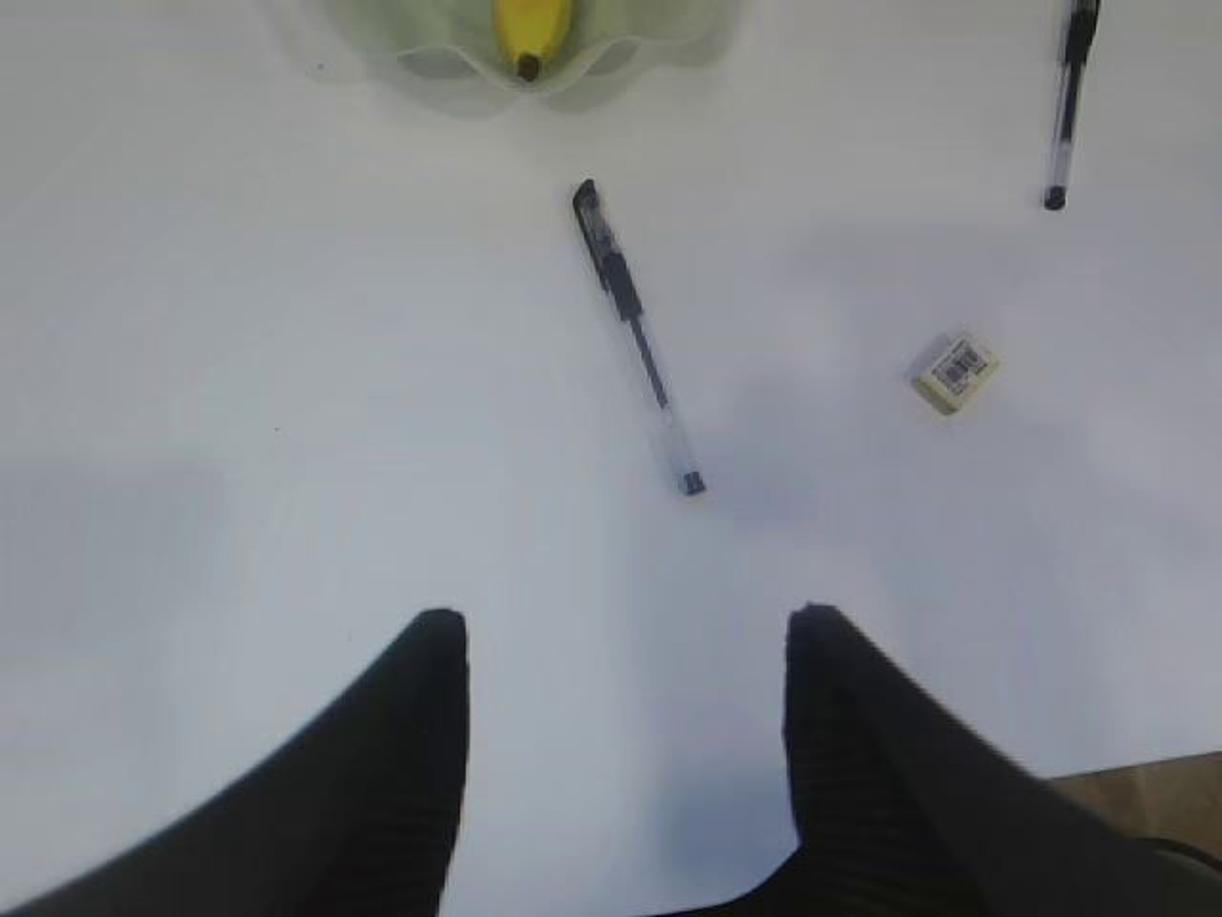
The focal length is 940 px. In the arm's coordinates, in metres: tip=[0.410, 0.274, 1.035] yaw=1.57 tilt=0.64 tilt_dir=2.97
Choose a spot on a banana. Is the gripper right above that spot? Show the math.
Banana: pixel (537, 37)
Spot straight below the gripper: (535, 675)
Offset right in the image ~ -0.010 m
Offset up in the image ~ 0.263 m
Image right, in the arm's axes = (cos(yaw), sin(yaw)) = (cos(1.57), sin(1.57)) = (0.001, 1.000)
Image up, in the arm's axes = (-sin(yaw), cos(yaw)) = (-1.000, 0.001)
Move = offset right * image right + offset up * image up = -0.010 * (0.001, 1.000) + 0.263 * (-1.000, 0.001) = (-0.263, -0.010) m
New position = tip + move = (0.410, 0.274) + (-0.263, -0.010) = (0.147, 0.264) m
Distance to move = sqrt((-0.263)**2 + (-0.010)**2) = 0.263 m
Lined up (within 0.02 m)? 0.263 >= 0.02, so no
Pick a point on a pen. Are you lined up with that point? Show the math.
Pen: pixel (604, 249)
Spot straight below the gripper: (535, 675)
Offset right in the image ~ 0.024 m
Offset up in the image ~ 0.185 m
Image right, in the arm's axes = (cos(yaw), sin(yaw)) = (cos(1.57), sin(1.57)) = (0.001, 1.000)
Image up, in the arm's axes = (-sin(yaw), cos(yaw)) = (-1.000, 0.001)
Move = offset right * image right + offset up * image up = 0.024 * (0.001, 1.000) + 0.185 * (-1.000, 0.001) = (-0.185, 0.024) m
New position = tip + move = (0.410, 0.274) + (-0.185, 0.024) = (0.225, 0.298) m
Distance to move = sqrt((-0.185)**2 + 0.024**2) = 0.187 m
Lined up (within 0.02 m)? 0.187 >= 0.02, so no
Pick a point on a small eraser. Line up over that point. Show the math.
Small eraser: pixel (965, 363)
Spot straight below the gripper: (535, 675)
Offset right in the image ~ 0.185 m
Offset up in the image ~ 0.137 m
Image right, in the arm's axes = (cos(yaw), sin(yaw)) = (cos(1.57), sin(1.57)) = (0.001, 1.000)
Image up, in the arm's axes = (-sin(yaw), cos(yaw)) = (-1.000, 0.001)
Move = offset right * image right + offset up * image up = 0.185 * (0.001, 1.000) + 0.137 * (-1.000, 0.001) = (-0.137, 0.185) m
New position = tip + move = (0.410, 0.274) + (-0.137, 0.185) = (0.273, 0.459) m
Distance to move = sqrt((-0.137)**2 + 0.185**2) = 0.230 m
Lined up to begin with (within 0.02 m)? 0.230 >= 0.02, so no
